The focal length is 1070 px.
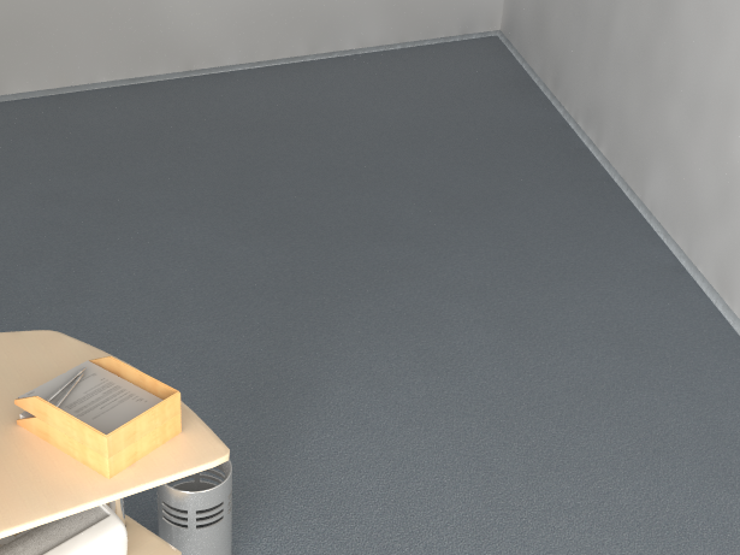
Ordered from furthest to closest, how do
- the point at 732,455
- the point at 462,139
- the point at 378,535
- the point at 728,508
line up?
1. the point at 462,139
2. the point at 732,455
3. the point at 728,508
4. the point at 378,535

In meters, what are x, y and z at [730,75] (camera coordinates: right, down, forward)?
(1.56, -0.87, 4.68)

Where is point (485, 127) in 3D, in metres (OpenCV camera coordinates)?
(0.70, -0.92, 6.57)

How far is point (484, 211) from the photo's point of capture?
17.9 ft

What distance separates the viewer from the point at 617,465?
3675mm

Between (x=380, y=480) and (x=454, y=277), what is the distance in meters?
1.50

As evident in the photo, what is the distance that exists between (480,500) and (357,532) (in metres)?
0.44

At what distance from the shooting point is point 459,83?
7.29 metres

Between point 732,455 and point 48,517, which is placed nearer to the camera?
point 48,517

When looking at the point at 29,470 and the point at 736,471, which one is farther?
the point at 736,471

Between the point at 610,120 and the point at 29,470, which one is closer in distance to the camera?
the point at 29,470

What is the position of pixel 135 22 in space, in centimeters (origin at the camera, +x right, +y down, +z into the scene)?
(-148, -161, 671)

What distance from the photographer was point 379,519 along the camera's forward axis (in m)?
3.34

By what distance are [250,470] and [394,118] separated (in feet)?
11.6

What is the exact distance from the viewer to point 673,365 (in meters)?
4.28

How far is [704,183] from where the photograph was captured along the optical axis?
4925 mm

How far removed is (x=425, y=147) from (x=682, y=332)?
2.19 metres

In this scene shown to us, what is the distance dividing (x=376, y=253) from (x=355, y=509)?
1.81 m

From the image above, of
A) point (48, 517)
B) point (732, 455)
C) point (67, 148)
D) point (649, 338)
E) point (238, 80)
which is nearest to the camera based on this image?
point (48, 517)

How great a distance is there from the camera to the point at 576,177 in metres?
5.94

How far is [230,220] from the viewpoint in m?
5.16

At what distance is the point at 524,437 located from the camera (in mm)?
3776

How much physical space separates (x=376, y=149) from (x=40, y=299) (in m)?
2.37
